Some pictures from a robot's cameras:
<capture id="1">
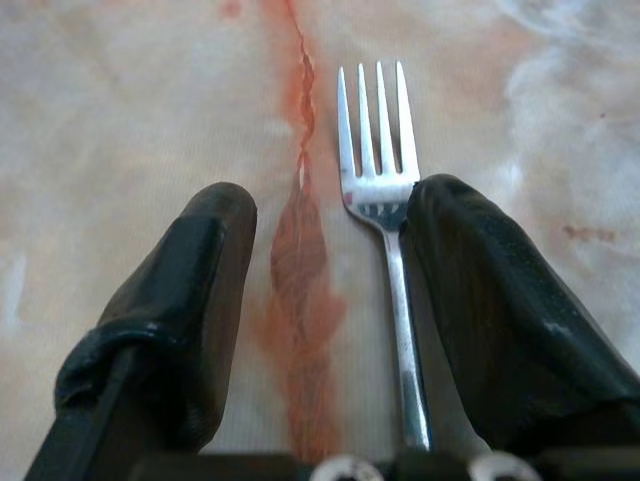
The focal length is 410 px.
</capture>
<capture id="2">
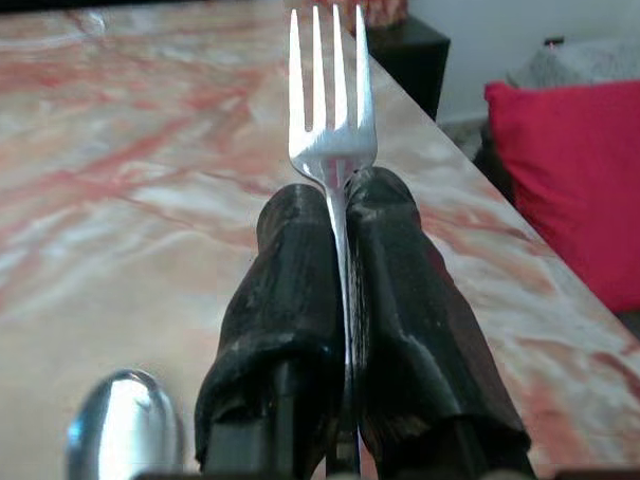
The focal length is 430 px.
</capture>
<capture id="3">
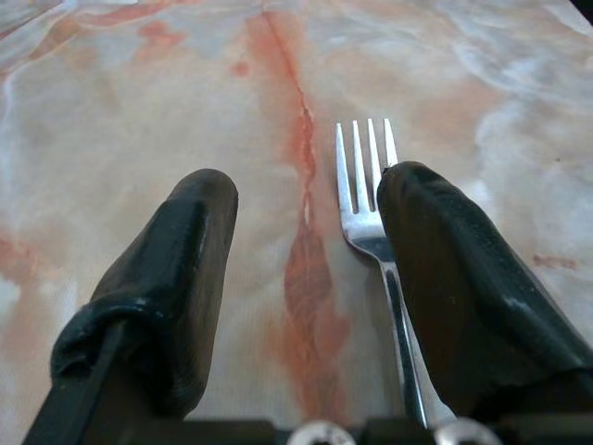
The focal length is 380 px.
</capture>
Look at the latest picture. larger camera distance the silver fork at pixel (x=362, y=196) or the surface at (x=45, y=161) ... surface at (x=45, y=161)
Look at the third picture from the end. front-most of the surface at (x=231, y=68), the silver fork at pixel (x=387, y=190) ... silver fork at pixel (x=387, y=190)
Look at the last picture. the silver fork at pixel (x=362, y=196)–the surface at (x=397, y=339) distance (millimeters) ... 54
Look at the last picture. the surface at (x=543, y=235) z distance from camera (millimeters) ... 124
